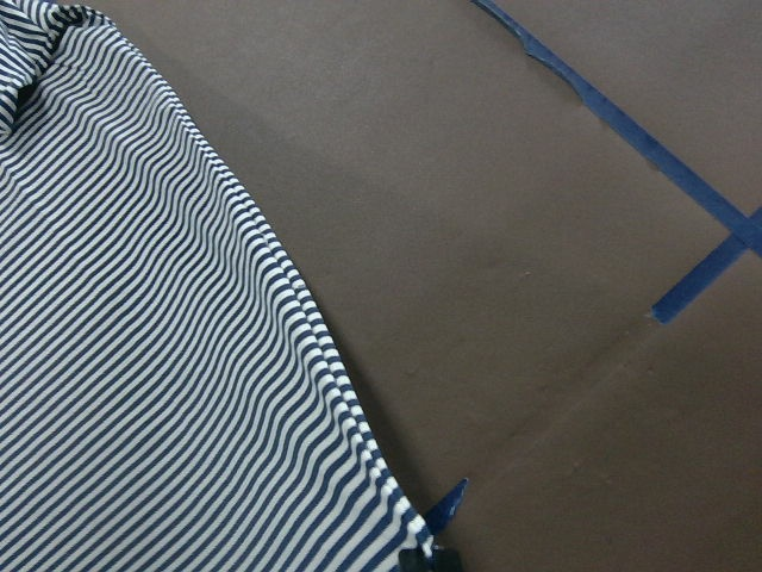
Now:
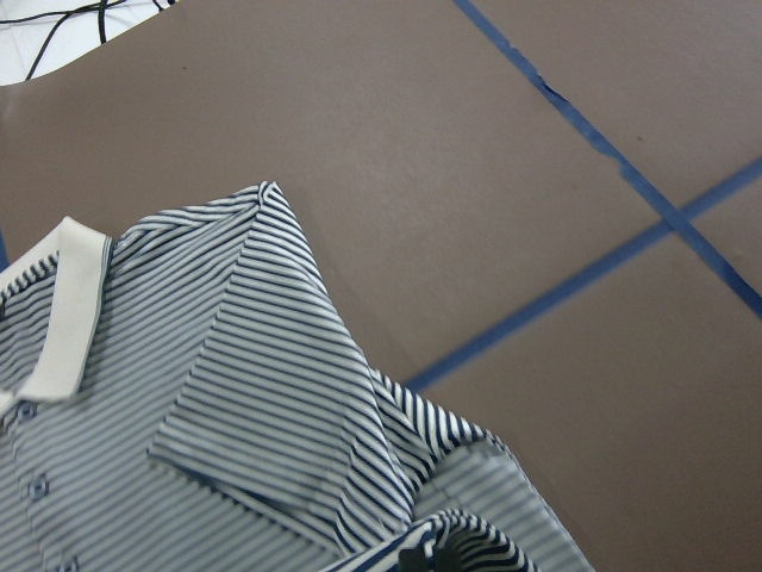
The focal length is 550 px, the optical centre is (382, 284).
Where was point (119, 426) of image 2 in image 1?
out of view
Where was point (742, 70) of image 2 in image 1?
out of view
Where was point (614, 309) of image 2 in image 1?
out of view
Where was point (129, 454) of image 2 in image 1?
out of view
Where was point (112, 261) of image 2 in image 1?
out of view
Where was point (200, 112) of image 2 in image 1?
out of view
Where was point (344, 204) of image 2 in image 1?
out of view
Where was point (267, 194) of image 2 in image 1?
out of view
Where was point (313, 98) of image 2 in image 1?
out of view
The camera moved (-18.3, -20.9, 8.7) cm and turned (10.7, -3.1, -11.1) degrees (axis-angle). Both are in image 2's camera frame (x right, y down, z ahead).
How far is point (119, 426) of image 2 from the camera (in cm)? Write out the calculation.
Same point in image 1: out of view, so can't triangulate
Depth: about 33.4 cm
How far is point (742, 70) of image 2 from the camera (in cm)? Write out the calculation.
Same point in image 1: out of view, so can't triangulate
Depth: about 36.3 cm
